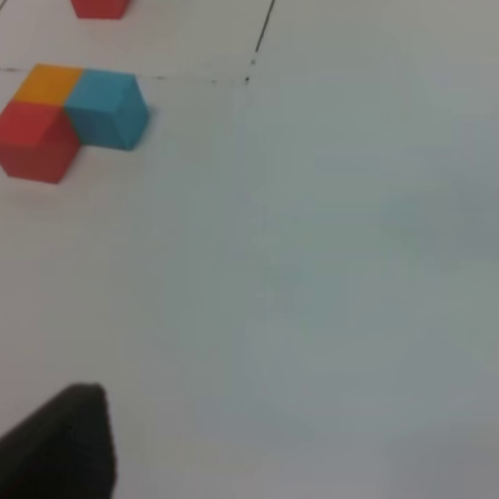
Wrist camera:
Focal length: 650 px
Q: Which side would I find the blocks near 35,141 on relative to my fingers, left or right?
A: left
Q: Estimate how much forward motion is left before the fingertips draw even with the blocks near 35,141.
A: approx. 33.1 cm
